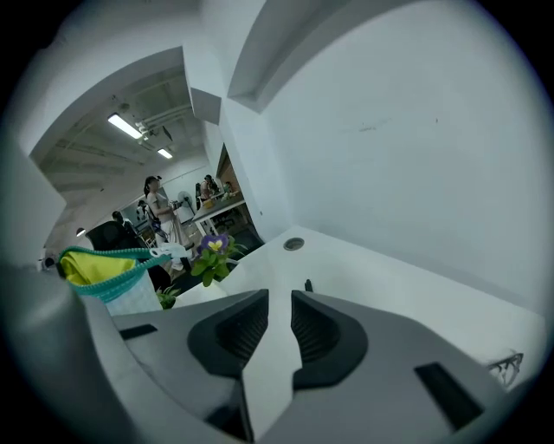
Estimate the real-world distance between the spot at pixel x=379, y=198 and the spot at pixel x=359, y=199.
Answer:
6.9 cm
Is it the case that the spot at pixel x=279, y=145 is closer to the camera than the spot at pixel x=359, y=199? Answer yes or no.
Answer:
No
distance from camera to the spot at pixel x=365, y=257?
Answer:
27.6 cm
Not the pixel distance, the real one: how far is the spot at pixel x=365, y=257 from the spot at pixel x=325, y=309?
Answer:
27.3 cm
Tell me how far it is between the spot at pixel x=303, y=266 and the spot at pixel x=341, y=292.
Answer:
11.4 cm
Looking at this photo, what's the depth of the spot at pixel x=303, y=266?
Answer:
31.8 cm
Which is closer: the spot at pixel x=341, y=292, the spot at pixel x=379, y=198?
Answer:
The spot at pixel x=341, y=292
